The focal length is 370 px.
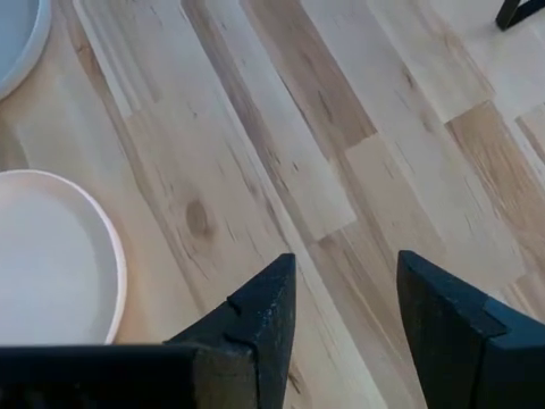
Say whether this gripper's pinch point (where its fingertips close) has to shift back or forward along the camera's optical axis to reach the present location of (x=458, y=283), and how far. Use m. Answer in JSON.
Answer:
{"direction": "back", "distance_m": 0.028}

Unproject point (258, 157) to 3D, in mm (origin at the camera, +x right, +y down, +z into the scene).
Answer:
(-10, -37, 290)

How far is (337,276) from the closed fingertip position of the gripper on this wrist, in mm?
161

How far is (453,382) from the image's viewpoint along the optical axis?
68 millimetres

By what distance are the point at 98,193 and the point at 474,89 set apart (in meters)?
0.308

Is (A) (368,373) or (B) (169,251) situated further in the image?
(B) (169,251)

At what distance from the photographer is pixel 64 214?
325mm

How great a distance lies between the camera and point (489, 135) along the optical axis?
9.77 inches

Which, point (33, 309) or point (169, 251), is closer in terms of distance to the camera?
point (169, 251)

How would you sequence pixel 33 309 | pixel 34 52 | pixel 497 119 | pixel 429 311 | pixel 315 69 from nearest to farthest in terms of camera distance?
pixel 429 311, pixel 497 119, pixel 315 69, pixel 33 309, pixel 34 52

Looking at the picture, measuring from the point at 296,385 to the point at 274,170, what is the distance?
0.515ft

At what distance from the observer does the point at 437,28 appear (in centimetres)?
26.8

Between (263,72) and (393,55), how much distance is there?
0.103m

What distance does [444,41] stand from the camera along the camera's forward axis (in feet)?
0.870

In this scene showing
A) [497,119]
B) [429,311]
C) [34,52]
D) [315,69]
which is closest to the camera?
[429,311]

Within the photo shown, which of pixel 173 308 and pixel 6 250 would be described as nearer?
pixel 173 308

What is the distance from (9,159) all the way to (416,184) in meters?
0.347

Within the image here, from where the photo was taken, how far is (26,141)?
0.346m

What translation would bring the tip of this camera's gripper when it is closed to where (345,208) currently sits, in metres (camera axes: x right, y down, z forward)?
(0.032, -0.016, 0.160)

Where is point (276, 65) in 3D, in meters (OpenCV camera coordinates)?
(0.004, -0.112, 0.297)

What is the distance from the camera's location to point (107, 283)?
30.4cm

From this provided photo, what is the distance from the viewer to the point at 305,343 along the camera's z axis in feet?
0.860

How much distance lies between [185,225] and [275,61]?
149 mm

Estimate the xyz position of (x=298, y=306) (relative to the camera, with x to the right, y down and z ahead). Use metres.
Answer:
(0.019, 0.074, 0.267)

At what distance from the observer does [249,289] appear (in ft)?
0.267

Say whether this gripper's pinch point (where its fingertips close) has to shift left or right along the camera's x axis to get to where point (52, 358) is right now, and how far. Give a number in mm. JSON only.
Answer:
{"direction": "left", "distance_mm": 44}

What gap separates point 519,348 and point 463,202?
8.67 inches
